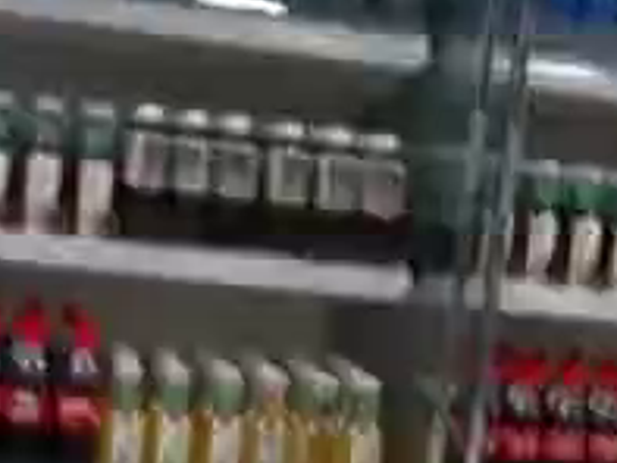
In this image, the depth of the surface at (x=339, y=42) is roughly 5.3 feet.
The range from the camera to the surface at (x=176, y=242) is 5.0 feet.
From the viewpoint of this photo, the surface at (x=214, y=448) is 4.8 feet away.
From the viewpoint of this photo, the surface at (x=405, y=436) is 5.0 feet away.
